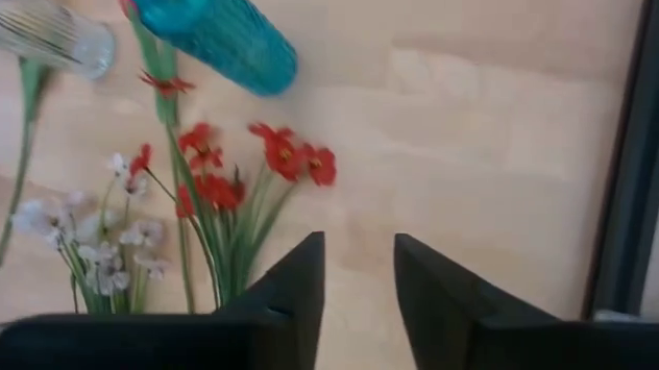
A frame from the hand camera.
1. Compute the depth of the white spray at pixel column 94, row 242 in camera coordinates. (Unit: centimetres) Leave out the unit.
33.6
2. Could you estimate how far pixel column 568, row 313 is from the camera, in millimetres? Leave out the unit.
218
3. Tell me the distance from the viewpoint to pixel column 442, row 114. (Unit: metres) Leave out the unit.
0.249
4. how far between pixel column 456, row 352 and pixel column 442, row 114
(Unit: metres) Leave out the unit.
0.211
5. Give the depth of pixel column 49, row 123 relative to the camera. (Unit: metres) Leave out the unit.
0.375
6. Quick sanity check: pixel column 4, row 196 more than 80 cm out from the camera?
No
